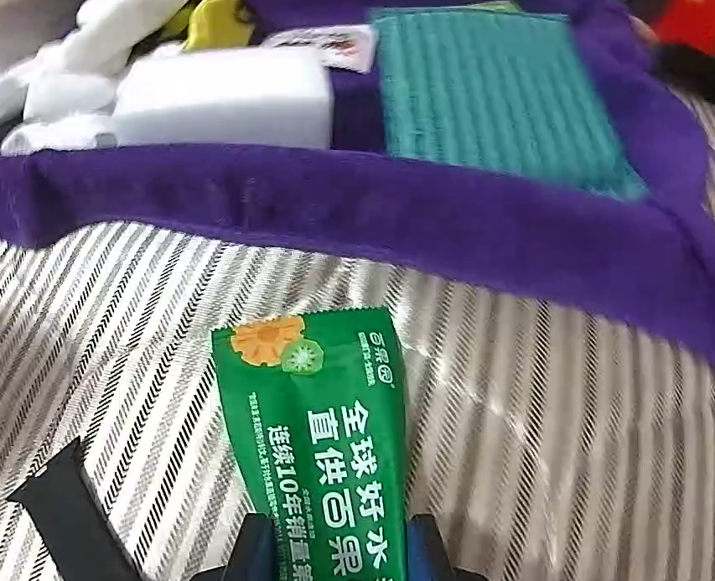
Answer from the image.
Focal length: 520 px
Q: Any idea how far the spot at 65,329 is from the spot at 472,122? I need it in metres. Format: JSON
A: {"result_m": 0.160}
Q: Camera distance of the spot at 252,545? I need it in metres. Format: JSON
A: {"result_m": 0.093}
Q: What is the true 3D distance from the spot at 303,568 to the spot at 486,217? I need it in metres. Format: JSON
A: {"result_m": 0.105}
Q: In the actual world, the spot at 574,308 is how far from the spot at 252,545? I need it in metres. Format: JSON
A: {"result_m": 0.117}
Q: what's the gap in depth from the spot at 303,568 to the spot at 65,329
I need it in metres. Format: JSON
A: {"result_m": 0.057}
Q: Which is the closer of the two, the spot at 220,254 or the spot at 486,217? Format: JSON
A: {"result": "spot at 486,217"}
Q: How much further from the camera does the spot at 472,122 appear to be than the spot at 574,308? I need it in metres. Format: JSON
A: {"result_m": 0.024}
